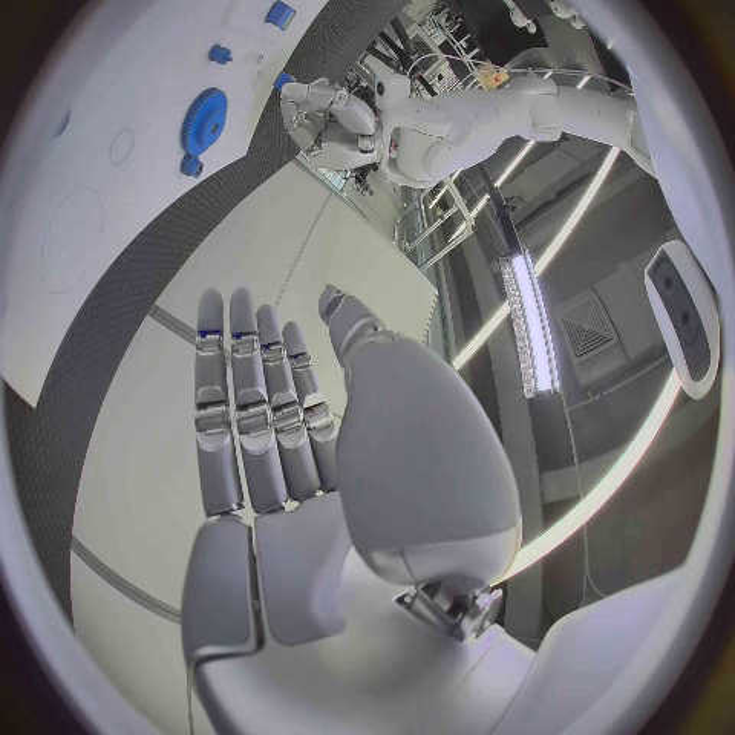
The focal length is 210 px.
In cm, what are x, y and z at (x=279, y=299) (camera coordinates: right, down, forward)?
(-38.0, -25.4, 90.8)

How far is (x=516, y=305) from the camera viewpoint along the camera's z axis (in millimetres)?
498

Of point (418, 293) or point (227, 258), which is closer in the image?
point (227, 258)

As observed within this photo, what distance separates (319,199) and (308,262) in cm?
27.7

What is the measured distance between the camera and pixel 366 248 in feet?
3.406

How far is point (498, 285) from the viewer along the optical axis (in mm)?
1875

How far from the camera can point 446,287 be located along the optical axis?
2.124m

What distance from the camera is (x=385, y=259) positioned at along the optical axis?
42.85 inches

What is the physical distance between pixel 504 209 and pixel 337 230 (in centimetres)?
76.0

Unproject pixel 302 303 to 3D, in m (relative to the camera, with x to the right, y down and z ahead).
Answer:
(-0.279, -0.241, 0.952)

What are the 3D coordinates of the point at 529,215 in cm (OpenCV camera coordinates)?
(211.6, -152.8, 180.4)

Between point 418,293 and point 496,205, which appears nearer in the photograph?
point 496,205

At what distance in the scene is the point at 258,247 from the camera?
2.720ft

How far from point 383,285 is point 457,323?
4.698ft

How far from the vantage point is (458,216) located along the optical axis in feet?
7.625

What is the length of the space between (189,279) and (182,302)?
0.090 metres

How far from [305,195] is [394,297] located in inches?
25.67

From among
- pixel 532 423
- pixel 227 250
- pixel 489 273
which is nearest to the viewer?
pixel 227 250

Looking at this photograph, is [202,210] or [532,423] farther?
[532,423]

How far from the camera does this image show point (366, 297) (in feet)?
3.519

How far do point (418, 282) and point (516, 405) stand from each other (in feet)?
4.277

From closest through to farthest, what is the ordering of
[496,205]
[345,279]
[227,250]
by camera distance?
[496,205], [227,250], [345,279]

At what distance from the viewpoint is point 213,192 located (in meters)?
0.232
